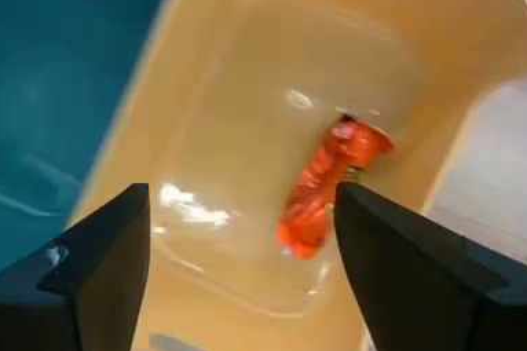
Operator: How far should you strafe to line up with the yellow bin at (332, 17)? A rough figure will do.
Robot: 5 centimeters to the right, more or less.
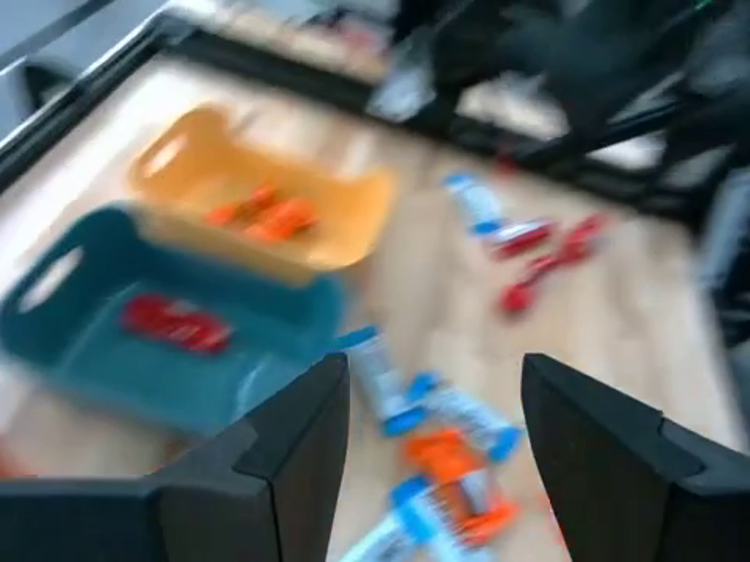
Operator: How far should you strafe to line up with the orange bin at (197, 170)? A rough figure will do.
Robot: 20 centimeters to the left, more or less.
